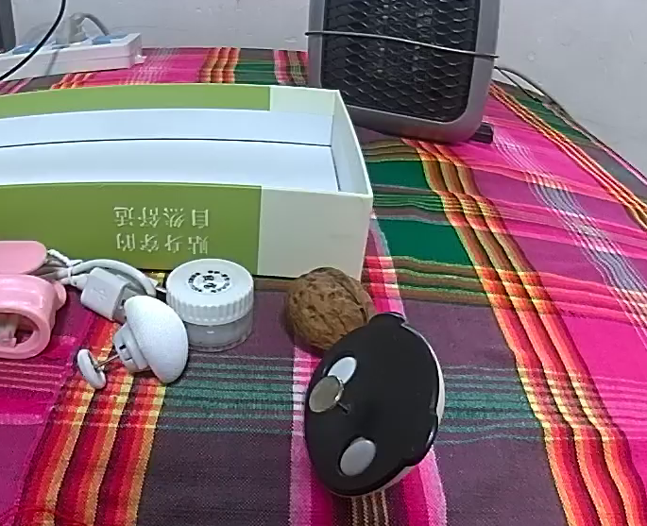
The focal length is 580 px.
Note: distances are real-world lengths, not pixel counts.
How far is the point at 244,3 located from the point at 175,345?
1.943ft

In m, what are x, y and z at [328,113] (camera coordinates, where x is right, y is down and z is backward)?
(0.005, -0.084, -0.321)

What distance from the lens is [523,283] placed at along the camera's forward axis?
0.767ft

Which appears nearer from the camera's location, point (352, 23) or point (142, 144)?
point (142, 144)

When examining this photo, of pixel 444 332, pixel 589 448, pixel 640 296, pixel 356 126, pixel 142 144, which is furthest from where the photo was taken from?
pixel 356 126

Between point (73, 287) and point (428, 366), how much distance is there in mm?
131

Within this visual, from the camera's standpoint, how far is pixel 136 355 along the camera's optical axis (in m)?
0.148

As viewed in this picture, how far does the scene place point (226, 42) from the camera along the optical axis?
0.659 metres

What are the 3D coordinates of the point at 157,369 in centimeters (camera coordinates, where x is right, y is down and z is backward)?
(-4.5, 2.8, -15.1)

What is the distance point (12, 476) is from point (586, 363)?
0.189 metres

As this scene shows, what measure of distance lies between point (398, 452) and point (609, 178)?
35.7 cm

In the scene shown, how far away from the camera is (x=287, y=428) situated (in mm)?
149

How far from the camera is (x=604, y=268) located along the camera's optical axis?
26.1 centimetres

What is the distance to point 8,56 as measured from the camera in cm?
48.9

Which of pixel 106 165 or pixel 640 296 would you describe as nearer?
pixel 640 296

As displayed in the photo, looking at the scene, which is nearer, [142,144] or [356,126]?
[142,144]

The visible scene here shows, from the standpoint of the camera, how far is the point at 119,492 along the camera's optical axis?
12.4cm

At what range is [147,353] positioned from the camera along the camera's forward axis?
14.8 centimetres

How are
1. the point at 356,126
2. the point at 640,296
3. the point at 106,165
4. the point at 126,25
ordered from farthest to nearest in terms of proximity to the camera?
the point at 126,25 > the point at 356,126 > the point at 106,165 > the point at 640,296

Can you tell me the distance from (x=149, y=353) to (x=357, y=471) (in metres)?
0.063

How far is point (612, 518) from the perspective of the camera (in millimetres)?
135

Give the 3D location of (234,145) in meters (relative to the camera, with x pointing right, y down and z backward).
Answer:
(-0.047, -0.067, -0.320)

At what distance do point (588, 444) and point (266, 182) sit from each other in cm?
18.6
